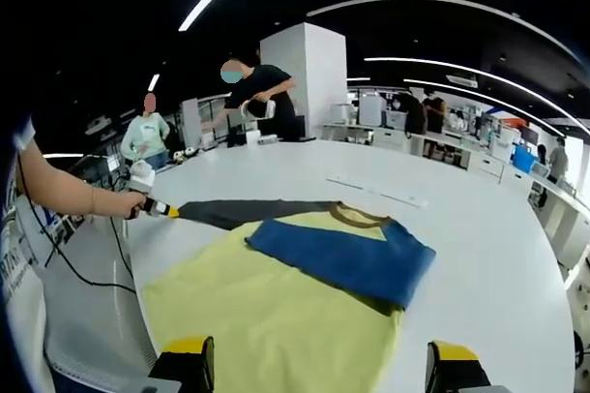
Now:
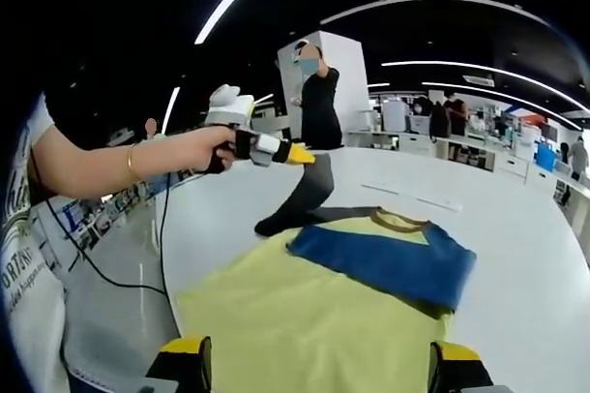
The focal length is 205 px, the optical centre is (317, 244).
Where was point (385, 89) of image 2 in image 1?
[365, 83]
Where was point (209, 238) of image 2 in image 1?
[174, 231]
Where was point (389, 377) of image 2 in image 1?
[336, 373]
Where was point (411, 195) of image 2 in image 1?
[375, 190]
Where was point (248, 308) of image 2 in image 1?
[205, 301]
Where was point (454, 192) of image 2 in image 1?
[420, 188]
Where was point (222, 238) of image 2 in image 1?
[186, 231]
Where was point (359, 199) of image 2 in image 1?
[321, 193]
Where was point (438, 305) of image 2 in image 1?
[389, 302]
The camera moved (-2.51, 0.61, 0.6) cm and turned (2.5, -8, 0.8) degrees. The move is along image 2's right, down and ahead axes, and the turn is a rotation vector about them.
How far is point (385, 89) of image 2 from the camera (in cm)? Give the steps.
Same point in image 1: (365, 83)
Lens distortion: too large to triangulate
Depth by eye ≈ 438.5 cm
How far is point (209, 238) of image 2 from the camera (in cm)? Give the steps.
Same point in image 1: (174, 231)
Lens distortion: too large to triangulate
Depth by eye ≈ 45.1 cm
